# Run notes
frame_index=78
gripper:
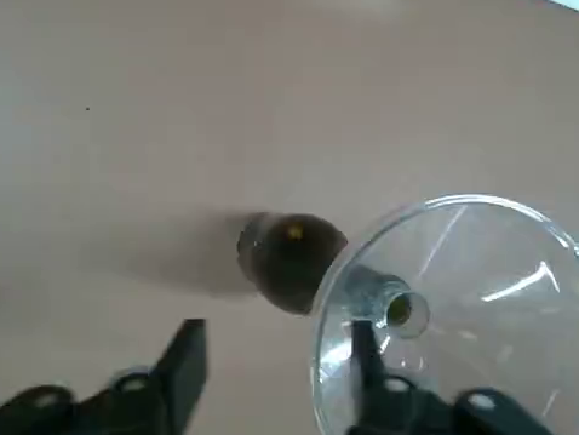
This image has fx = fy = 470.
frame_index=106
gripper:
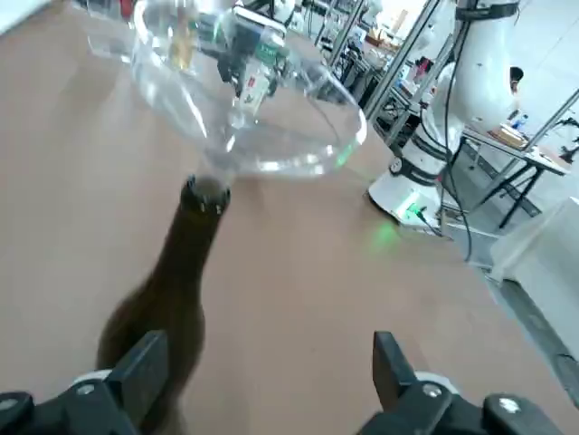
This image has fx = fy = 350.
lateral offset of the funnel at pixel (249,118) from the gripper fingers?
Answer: Left by 1.5 cm
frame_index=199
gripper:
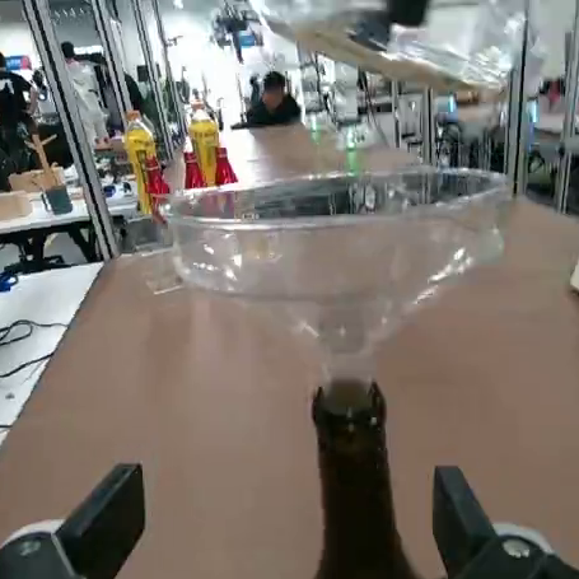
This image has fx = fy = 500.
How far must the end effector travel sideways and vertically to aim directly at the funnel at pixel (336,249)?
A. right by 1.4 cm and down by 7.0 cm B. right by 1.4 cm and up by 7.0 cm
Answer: B
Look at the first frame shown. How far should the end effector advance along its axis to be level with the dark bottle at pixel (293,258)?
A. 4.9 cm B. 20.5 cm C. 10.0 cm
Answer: B
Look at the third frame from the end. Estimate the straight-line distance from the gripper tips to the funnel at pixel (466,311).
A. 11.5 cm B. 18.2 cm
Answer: A
